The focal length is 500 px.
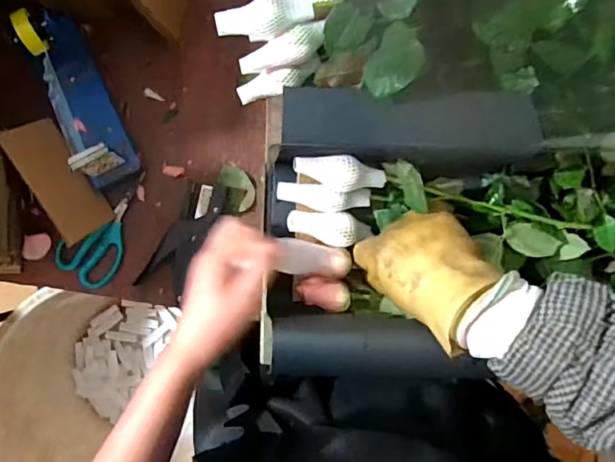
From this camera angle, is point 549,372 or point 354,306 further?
point 354,306

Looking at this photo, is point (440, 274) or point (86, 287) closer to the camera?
point (440, 274)

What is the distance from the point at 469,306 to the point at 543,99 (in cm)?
24.5

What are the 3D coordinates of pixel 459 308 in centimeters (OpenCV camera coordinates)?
(10.9, 5.7, 39.4)

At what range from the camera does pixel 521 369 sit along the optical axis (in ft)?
1.218

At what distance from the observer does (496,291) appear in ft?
1.276

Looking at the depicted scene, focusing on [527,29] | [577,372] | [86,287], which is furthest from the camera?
[86,287]

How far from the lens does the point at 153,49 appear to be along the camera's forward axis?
56.8 cm

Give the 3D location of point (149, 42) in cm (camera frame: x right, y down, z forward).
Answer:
(-18.6, -22.2, 56.7)

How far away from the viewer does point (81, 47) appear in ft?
1.761

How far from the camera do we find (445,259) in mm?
420

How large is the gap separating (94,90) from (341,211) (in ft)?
1.053

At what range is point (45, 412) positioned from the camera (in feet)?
3.982

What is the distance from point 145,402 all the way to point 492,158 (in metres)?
0.364

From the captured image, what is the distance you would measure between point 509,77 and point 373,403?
0.334 metres

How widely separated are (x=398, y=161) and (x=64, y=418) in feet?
4.018

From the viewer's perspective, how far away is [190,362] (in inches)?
15.90

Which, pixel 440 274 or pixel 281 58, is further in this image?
pixel 281 58

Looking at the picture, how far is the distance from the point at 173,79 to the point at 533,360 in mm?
462

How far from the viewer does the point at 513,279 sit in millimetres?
395

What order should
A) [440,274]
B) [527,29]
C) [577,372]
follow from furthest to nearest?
[527,29] > [440,274] > [577,372]

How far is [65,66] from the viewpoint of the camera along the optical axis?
53.7 centimetres

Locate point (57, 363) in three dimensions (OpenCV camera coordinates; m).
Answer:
(-0.662, 0.352, 1.252)
